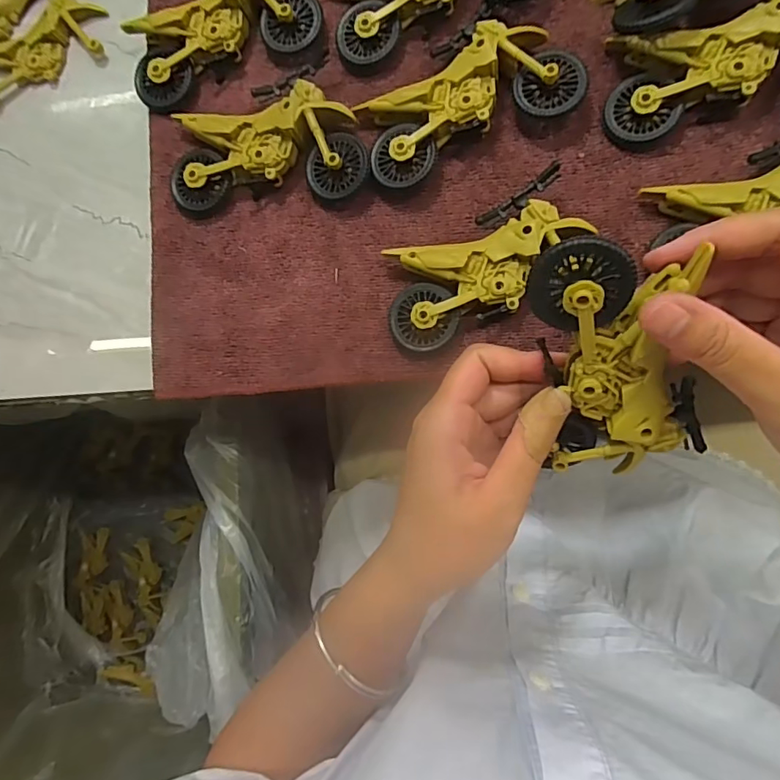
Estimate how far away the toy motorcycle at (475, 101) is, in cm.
27.1
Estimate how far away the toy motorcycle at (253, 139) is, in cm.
28.8
